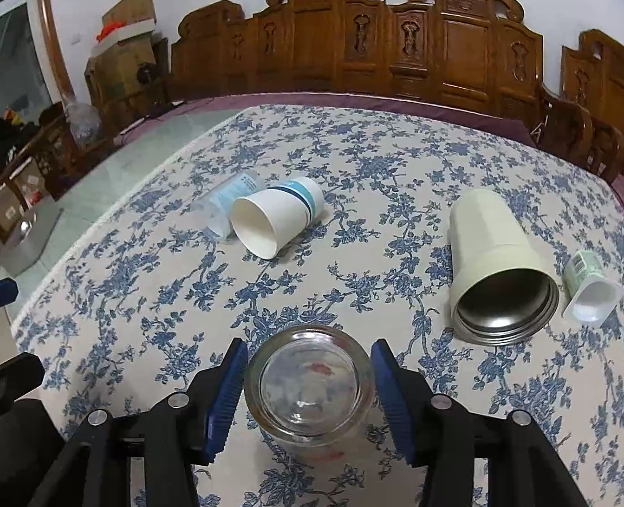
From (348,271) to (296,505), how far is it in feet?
0.688

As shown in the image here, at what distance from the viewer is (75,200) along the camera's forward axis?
52.8 centimetres

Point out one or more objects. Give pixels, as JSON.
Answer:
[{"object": "small green-labelled cup", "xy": [589, 289]}]

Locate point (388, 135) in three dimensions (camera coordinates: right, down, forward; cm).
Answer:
(14.5, -22.7, 50.2)

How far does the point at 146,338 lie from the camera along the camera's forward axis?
23.7 cm

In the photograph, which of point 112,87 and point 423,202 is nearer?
point 423,202

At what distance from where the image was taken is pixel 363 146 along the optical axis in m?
0.470

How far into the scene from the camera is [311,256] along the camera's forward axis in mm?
296

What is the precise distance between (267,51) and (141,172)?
114.2 centimetres

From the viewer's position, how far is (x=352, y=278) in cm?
26.9

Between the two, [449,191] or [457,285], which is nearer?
[457,285]

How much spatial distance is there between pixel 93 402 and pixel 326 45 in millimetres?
1486

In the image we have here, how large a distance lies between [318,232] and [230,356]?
23.1 cm

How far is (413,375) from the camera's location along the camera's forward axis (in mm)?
88

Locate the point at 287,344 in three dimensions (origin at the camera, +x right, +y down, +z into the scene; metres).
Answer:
(-0.010, 0.038, 0.116)

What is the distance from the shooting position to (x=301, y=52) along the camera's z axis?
116.7 cm

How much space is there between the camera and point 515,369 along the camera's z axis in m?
0.182

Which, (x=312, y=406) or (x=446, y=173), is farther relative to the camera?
(x=446, y=173)
